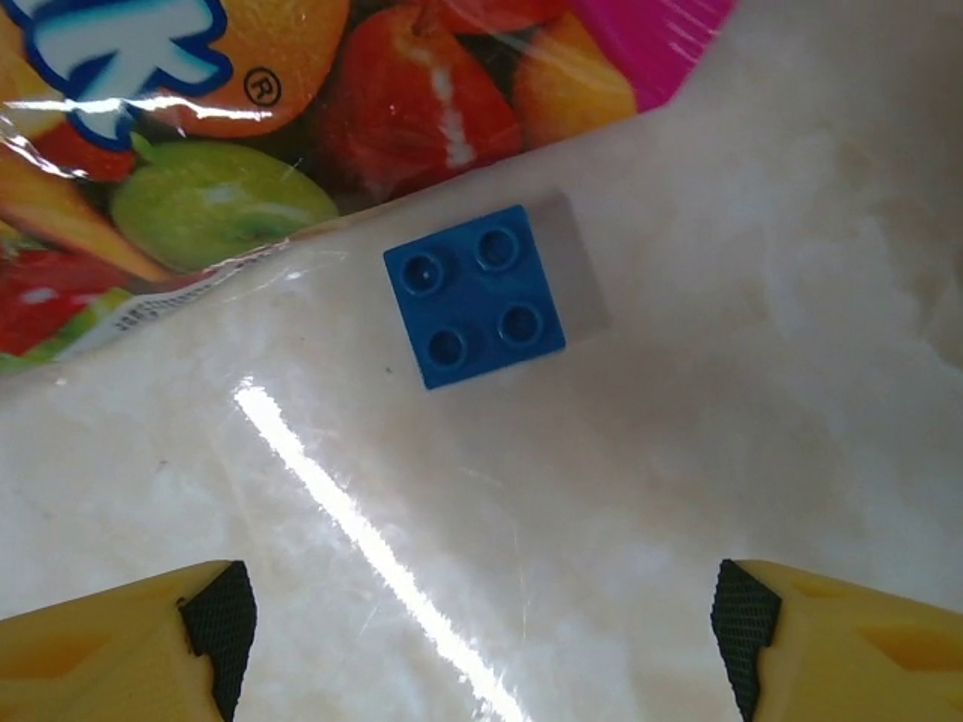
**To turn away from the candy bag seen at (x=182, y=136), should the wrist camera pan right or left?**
right

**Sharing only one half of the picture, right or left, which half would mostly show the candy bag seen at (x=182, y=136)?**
left

